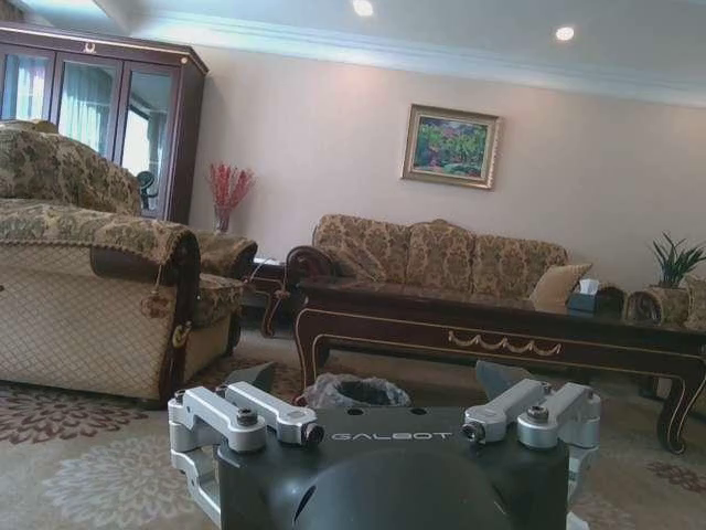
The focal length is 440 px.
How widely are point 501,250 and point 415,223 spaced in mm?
724

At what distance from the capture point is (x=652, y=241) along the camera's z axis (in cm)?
376.1

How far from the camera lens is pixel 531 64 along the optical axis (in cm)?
370.9

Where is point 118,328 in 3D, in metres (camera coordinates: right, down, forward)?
(-0.817, 0.196, 1.493)

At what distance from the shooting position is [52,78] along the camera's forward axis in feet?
10.728

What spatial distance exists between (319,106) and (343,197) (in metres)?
0.803

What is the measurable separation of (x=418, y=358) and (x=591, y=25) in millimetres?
2713

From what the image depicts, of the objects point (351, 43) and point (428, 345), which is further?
point (351, 43)

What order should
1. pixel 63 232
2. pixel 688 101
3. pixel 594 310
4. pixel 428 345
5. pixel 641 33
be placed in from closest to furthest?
pixel 63 232
pixel 428 345
pixel 594 310
pixel 641 33
pixel 688 101

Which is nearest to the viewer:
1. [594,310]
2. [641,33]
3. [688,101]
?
[594,310]

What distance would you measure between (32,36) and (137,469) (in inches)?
142.48

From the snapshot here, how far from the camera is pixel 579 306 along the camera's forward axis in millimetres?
2060

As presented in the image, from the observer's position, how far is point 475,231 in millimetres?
3758

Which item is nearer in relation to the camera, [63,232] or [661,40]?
[63,232]

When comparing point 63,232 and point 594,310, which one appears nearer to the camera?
point 63,232

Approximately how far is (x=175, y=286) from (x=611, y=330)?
1663mm

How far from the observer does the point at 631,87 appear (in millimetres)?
3725

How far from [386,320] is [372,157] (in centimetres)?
234.0

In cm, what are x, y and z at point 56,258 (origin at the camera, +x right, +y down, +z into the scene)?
(-94.0, -4.1, 135.8)

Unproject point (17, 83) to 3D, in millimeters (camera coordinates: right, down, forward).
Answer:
(-2605, -1454, 3321)

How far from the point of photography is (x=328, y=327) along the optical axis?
67.37 inches

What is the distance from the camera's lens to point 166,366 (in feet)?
4.928

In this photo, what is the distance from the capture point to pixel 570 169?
12.294ft
